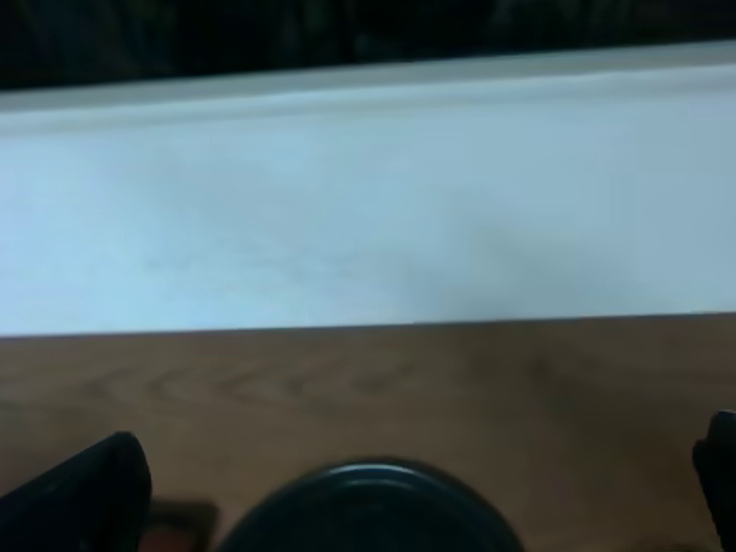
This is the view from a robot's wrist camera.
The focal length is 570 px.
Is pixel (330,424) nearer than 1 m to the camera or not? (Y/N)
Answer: Y
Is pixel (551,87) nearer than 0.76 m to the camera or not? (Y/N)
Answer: Y
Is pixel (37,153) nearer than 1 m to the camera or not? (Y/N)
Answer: Y
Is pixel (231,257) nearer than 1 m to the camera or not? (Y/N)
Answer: Y
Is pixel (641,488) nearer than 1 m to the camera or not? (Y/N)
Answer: Y
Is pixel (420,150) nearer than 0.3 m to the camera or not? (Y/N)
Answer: N
